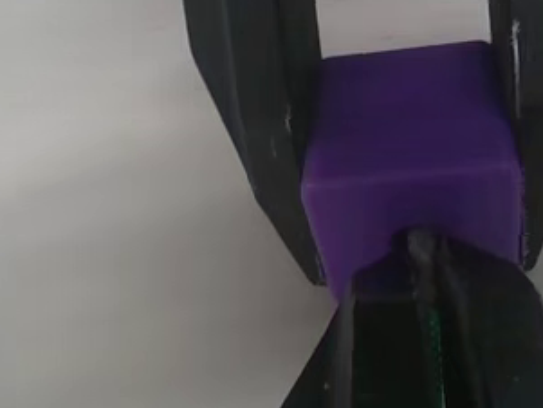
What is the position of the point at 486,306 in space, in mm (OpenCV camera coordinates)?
(22, 10, 70)

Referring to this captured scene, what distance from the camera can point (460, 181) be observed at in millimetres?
88

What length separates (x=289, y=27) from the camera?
9.9 cm

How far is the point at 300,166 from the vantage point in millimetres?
100

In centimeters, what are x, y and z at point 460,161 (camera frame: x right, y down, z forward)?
(2.4, -0.5, 8.7)

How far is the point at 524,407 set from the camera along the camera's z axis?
60 millimetres

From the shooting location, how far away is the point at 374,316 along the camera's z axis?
7.1 cm

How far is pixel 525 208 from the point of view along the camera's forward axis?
0.10 m

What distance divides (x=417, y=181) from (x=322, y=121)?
0.02m

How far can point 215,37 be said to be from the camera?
0.313 ft

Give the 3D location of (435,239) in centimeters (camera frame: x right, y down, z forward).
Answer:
(2.0, 0.4, 8.6)

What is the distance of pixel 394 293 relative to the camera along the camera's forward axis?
0.07m

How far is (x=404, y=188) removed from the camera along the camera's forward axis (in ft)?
0.29

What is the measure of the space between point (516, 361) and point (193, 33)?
2.36 inches

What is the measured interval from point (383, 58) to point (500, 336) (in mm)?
54

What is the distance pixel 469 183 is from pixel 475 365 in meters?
0.03
